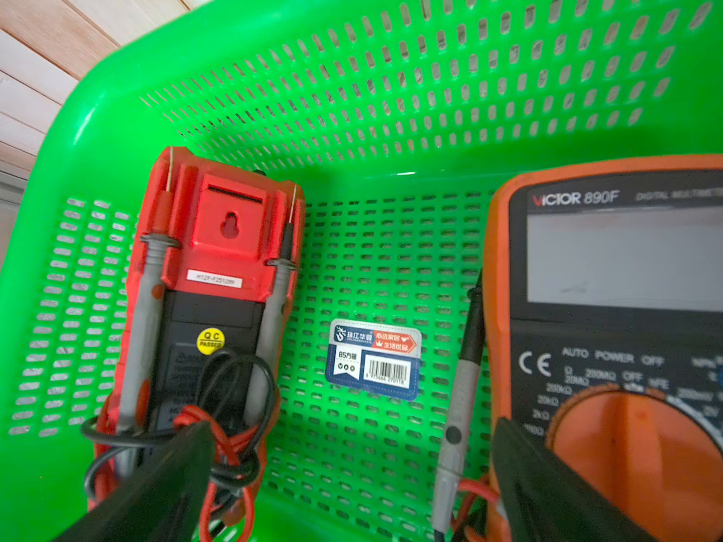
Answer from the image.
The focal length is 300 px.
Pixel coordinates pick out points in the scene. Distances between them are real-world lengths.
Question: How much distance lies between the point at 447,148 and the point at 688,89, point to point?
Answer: 9.0 centimeters

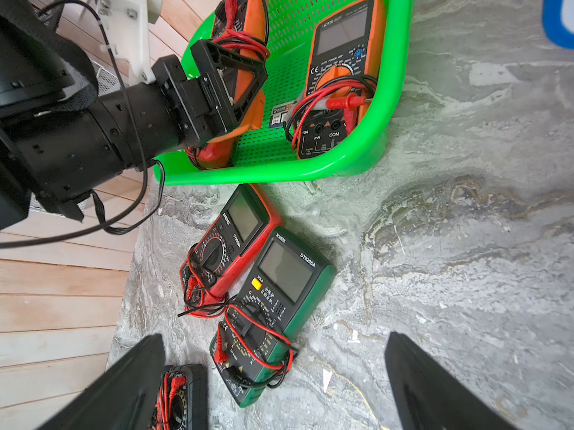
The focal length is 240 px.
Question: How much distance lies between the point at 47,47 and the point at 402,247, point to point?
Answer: 29.1 centimeters

